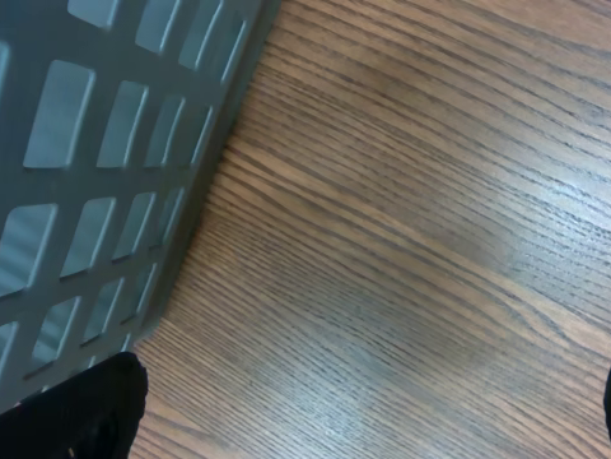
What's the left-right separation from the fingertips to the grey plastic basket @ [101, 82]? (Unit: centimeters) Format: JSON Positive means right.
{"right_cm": -6.9}
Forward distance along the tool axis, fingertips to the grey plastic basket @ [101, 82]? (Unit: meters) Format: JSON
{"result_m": 0.044}
